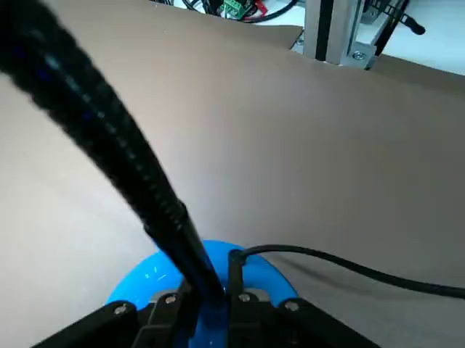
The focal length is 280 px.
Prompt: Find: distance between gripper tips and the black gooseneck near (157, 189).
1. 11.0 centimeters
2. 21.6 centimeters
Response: 1

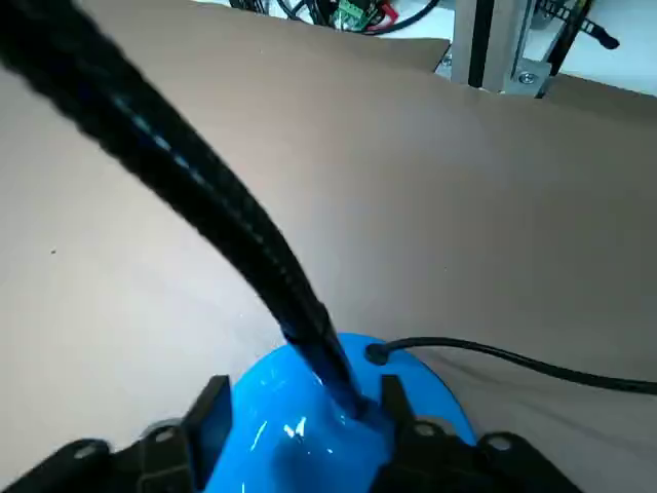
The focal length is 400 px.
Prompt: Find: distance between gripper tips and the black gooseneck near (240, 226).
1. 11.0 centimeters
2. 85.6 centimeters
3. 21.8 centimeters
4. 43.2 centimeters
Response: 1

